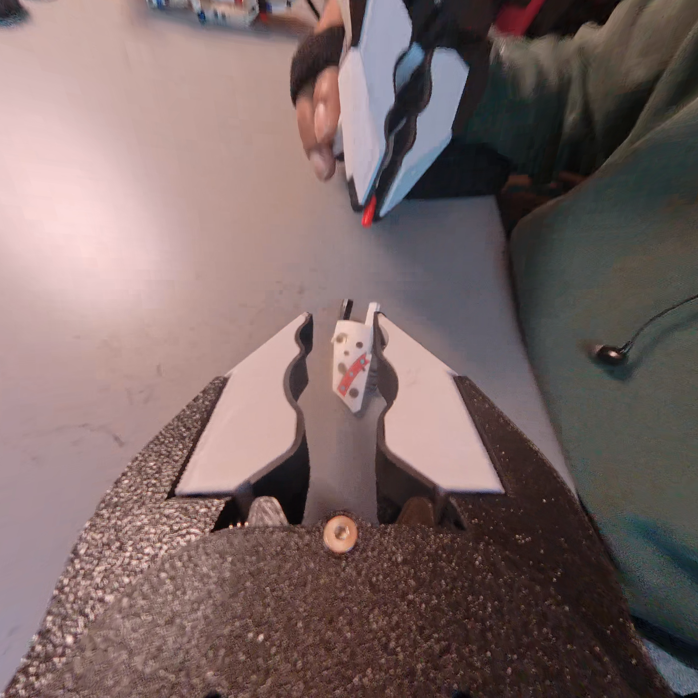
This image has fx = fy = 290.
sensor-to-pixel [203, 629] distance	4.1 cm
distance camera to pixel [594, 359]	17.8 cm
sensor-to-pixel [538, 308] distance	21.2 cm
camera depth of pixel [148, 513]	5.9 cm
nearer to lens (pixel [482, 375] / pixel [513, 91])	pixel [482, 375]
